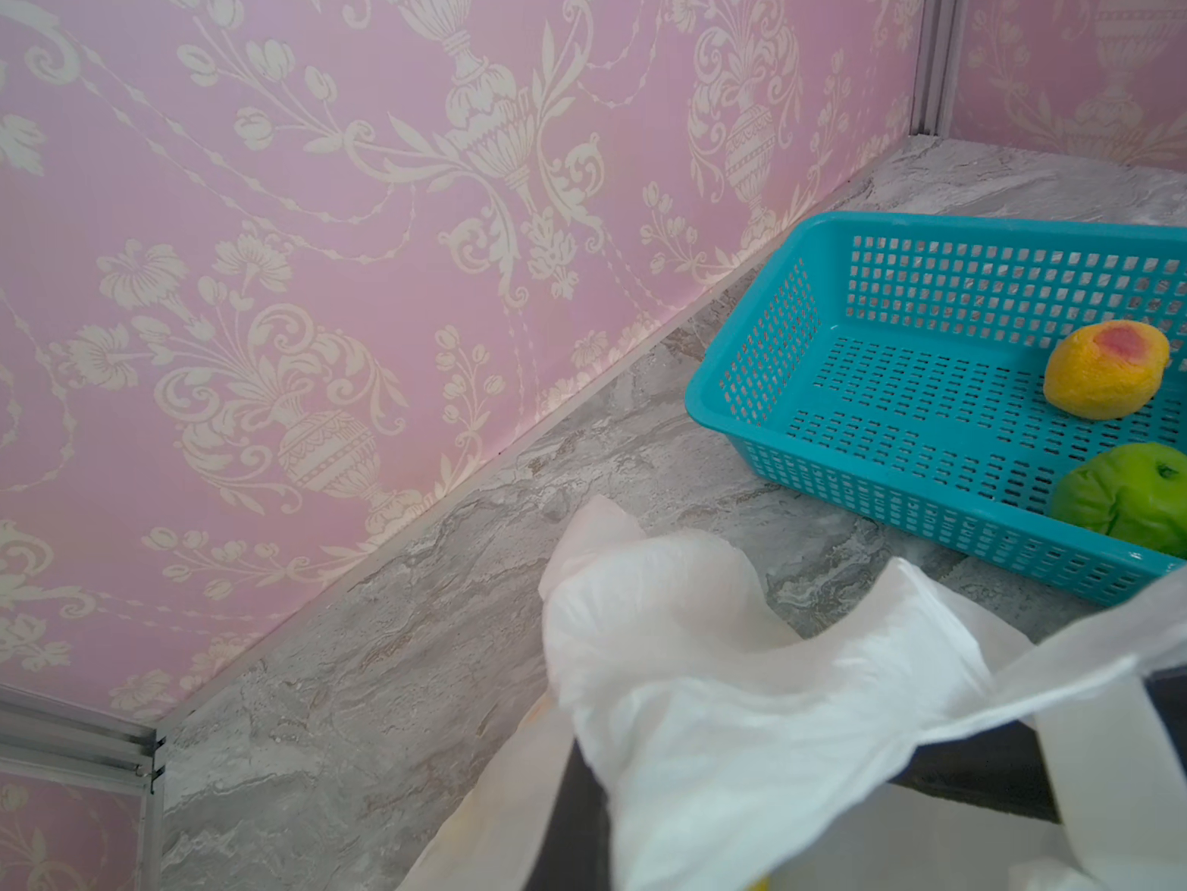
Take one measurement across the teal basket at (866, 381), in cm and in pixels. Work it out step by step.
Real span ≈ 26.8 cm
Edge pixels: (1008, 569), (1025, 222)
Span in the image = √((1025 − 1008)² + (569 − 222)²) = 347 px
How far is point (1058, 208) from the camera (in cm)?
56.1
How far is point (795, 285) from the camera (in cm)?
50.3
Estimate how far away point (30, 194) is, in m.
0.32
